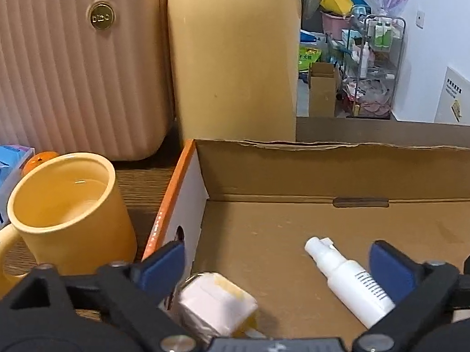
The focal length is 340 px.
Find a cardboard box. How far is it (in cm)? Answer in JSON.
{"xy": [323, 79], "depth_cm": 199.7}
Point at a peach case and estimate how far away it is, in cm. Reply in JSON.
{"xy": [41, 79], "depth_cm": 28.8}
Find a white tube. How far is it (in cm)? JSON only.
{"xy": [348, 280], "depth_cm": 22.6}
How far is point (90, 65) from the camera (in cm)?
28.8
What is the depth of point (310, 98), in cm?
205.2
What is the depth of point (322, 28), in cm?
267.4
